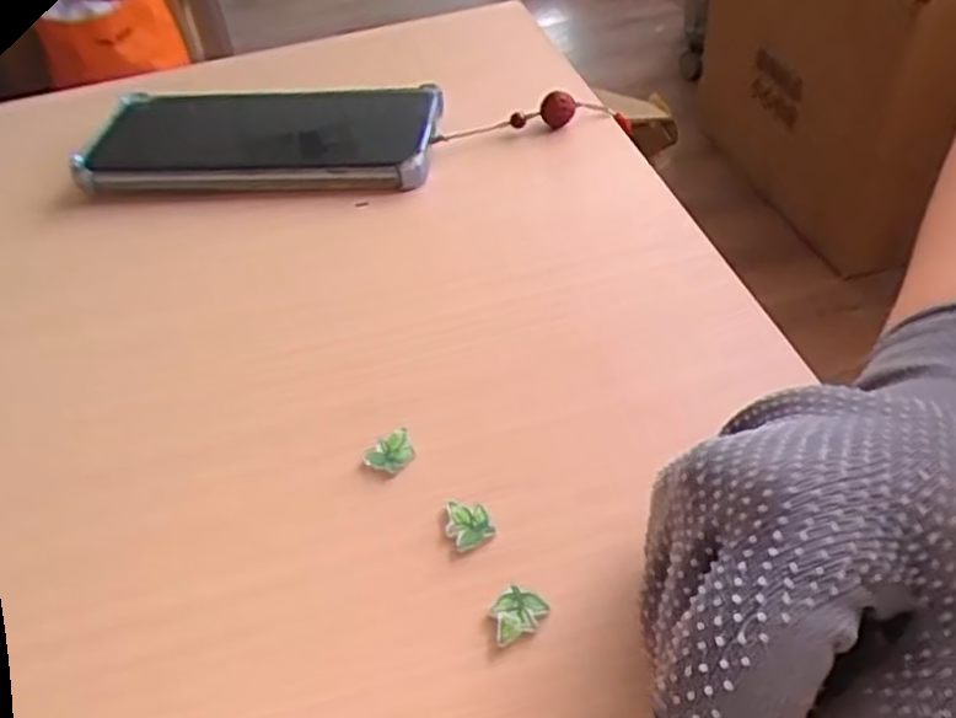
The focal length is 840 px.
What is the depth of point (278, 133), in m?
0.416
